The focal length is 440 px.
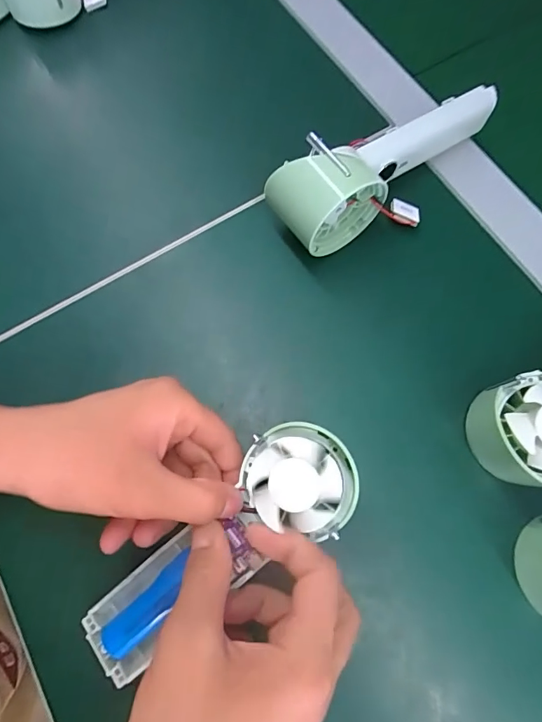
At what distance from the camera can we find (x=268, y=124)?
0.480 metres

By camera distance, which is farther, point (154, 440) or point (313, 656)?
point (154, 440)

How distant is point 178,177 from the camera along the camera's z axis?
1.817 feet

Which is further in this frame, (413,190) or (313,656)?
(413,190)

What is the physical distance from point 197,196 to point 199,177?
24 mm

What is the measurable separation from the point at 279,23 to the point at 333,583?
17.02 inches

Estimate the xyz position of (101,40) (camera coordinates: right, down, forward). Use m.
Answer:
(-0.168, -0.318, 0.425)

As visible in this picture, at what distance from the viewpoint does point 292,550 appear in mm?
216

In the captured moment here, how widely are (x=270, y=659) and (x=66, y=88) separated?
20.73 inches

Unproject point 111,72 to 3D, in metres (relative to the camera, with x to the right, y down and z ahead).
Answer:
(-0.170, -0.307, 0.457)

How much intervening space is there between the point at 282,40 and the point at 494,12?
45.9 cm

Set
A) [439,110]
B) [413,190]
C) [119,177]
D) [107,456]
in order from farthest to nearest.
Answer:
[119,177] > [413,190] > [439,110] > [107,456]

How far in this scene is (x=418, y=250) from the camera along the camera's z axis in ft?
1.013

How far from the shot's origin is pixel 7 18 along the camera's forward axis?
1.256ft

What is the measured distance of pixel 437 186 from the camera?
12.34 inches

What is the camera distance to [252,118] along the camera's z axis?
0.485m

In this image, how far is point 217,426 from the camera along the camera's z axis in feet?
0.805

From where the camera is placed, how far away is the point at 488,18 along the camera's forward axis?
2.146ft

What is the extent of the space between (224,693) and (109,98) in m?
0.538

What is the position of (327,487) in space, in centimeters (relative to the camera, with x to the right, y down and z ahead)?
(2.9, 6.5, 22.6)

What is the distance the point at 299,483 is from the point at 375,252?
17.4 cm

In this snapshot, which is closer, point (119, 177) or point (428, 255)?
point (428, 255)

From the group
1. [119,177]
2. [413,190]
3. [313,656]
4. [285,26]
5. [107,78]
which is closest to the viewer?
[313,656]
